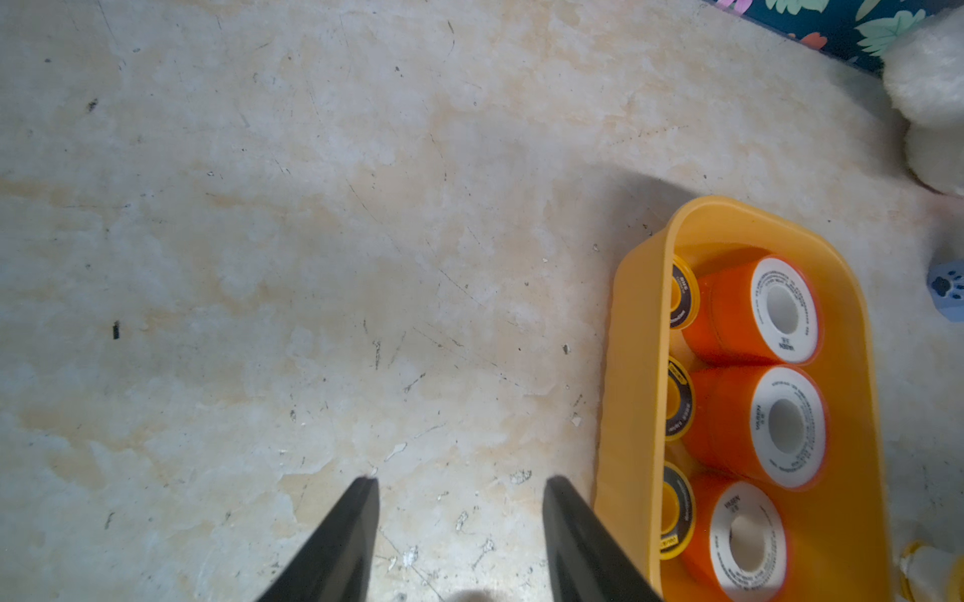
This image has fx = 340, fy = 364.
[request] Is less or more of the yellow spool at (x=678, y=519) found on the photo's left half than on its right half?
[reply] less
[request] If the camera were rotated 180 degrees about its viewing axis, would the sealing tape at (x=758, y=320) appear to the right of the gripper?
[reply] no
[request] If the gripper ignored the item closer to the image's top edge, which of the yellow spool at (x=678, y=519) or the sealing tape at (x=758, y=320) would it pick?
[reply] the yellow spool
